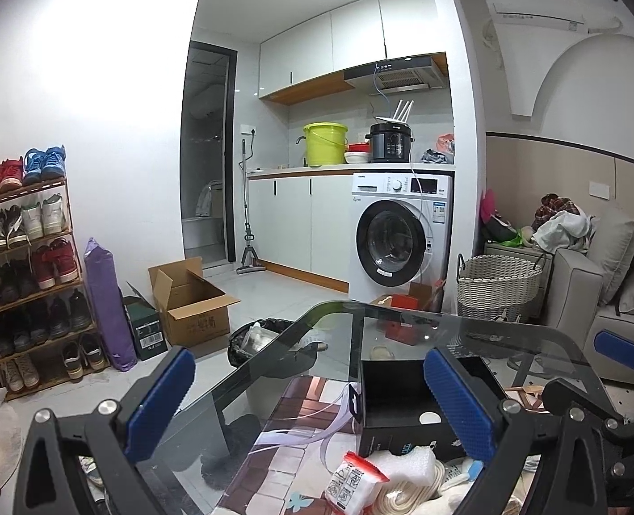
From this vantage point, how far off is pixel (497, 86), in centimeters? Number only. 130.1
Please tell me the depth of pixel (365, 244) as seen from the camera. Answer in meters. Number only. 1.581
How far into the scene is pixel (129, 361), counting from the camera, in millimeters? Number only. 941
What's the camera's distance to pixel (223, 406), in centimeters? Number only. 34.2
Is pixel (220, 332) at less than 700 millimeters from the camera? no
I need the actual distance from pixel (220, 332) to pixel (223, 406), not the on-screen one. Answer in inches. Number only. 40.0
